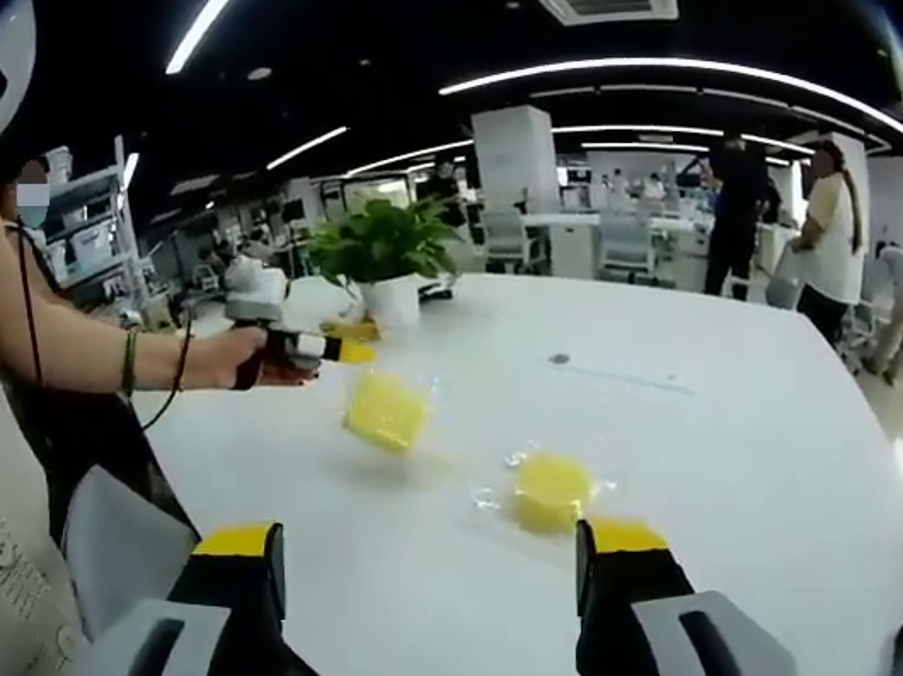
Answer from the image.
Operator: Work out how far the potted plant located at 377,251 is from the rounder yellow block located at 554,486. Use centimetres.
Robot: I'd say 60.0cm.
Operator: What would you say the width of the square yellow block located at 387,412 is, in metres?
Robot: I'd estimate 0.086m.
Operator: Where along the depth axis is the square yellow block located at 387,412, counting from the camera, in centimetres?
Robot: The depth is 40.8cm.
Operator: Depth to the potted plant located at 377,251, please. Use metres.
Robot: Roughly 0.736m from the viewpoint.
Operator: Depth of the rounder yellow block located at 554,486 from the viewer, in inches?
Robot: Close to 12.7in.
